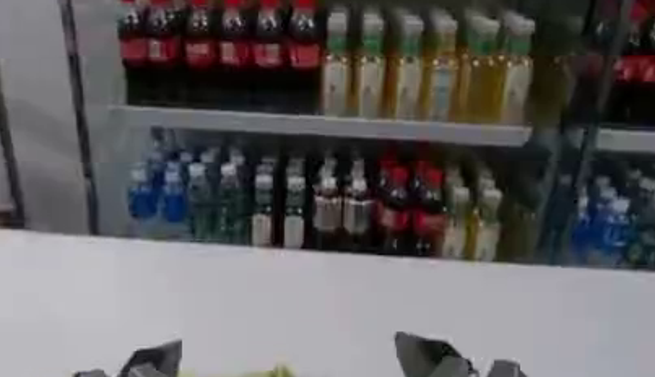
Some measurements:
(1) Point x=509, y=330 — depth? No need to be exact.
Solution: About 369 mm.
(2) nearer the camera? point x=545, y=350 or point x=171, y=109
Solution: That's point x=545, y=350.
(3) How far does the camera sit from point x=355, y=332? No need to be exact.
Solution: Roughly 356 mm from the viewpoint.
